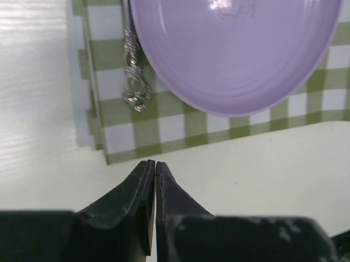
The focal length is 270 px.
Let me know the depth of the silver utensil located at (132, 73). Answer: Its depth is about 0.224 meters.
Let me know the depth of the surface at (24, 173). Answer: Its depth is about 0.216 meters.
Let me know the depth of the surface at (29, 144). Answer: Its depth is about 0.211 meters.
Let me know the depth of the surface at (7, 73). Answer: Its depth is about 0.190 meters.
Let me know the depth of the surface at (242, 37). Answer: Its depth is about 0.247 meters.
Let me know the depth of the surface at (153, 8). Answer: Its depth is about 0.214 meters.
